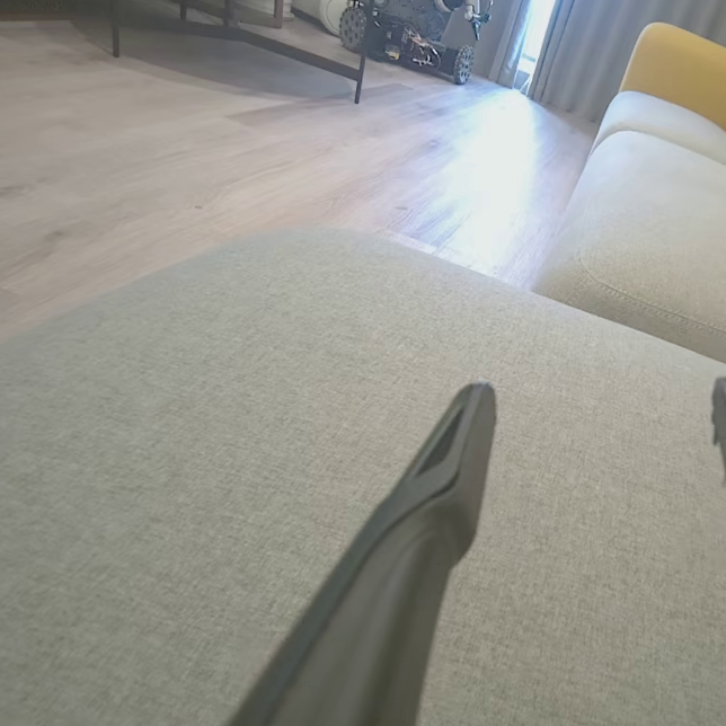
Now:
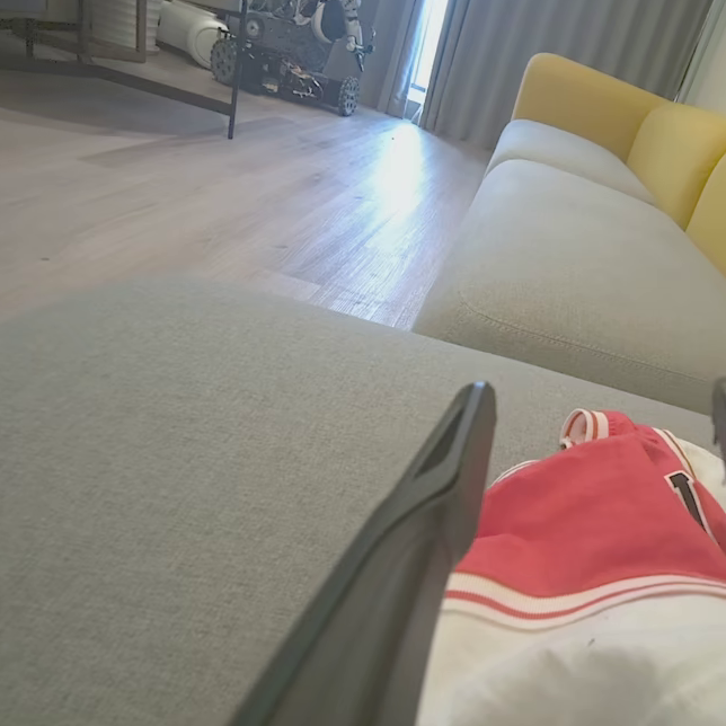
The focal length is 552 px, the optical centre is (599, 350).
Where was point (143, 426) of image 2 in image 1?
[322, 362]
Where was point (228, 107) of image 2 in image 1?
[356, 72]
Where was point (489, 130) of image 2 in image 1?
[596, 101]
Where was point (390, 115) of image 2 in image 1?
[501, 85]
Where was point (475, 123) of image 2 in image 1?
[582, 94]
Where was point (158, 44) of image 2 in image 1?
[293, 11]
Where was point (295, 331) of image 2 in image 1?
[444, 286]
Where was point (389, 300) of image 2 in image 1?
[498, 265]
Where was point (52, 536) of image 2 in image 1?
[253, 454]
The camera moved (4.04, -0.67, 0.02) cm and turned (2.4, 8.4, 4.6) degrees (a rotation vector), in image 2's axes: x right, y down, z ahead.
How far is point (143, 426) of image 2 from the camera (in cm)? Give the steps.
Same point in image 1: (322, 362)
Lens distortion: too large to triangulate
Depth: about 27.5 cm
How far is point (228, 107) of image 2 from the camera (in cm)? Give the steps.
Same point in image 1: (356, 72)
Lens distortion: too large to triangulate
Depth: about 186.3 cm
